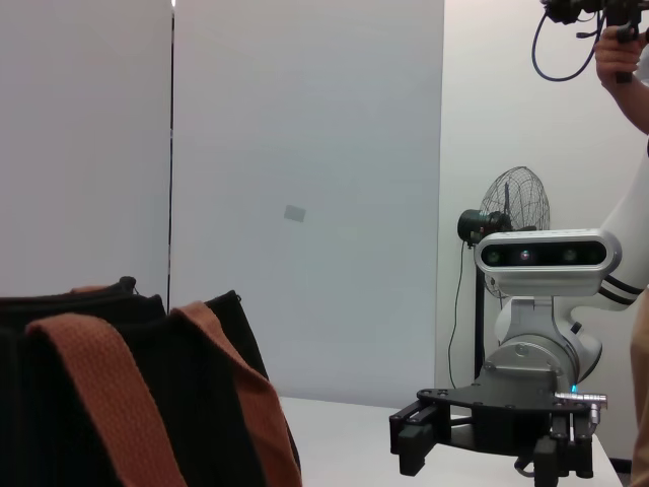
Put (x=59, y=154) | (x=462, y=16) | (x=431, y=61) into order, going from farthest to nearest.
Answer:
(x=462, y=16), (x=431, y=61), (x=59, y=154)

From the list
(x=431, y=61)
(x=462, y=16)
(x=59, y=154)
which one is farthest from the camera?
(x=462, y=16)

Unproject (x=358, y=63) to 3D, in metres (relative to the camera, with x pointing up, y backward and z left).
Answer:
(0.244, -0.825, -0.054)

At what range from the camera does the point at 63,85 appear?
0.710 m

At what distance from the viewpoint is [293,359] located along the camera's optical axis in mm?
878

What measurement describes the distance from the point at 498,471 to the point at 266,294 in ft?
1.342

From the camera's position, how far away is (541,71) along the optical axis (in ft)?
7.466

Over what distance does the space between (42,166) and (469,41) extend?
6.557ft

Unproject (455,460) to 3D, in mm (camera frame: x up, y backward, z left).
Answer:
(-213, -620, -137)

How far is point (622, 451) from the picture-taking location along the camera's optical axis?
2240 mm

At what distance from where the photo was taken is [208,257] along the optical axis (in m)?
0.910

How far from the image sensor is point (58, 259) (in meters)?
0.709

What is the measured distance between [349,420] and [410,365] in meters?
0.120

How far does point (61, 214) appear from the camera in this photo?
0.713 meters

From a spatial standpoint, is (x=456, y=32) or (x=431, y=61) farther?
(x=456, y=32)

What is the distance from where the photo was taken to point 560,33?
2257 millimetres

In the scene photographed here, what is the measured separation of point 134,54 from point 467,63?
1.773 metres

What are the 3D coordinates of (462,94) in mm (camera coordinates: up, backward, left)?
(575, -2357, -551)

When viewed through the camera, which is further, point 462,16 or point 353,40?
point 462,16

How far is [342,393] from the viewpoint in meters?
0.856

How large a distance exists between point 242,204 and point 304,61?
0.217m

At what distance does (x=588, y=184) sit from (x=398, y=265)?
169.2cm

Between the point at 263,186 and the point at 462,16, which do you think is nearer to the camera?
the point at 263,186
